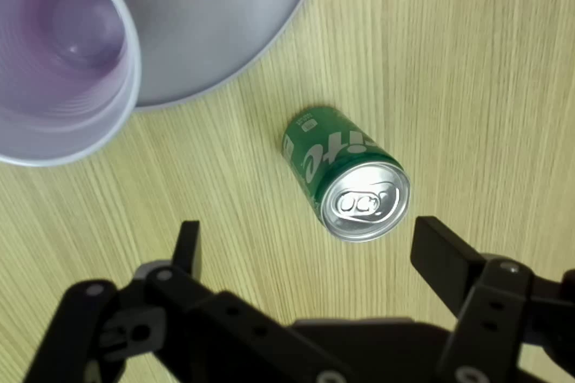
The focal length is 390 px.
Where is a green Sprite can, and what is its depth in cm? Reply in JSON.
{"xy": [352, 179], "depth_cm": 22.2}
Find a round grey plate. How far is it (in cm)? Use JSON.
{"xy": [204, 36], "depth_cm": 26.7}
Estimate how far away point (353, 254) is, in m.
0.38
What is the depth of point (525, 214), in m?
0.39
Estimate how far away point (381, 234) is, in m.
0.24
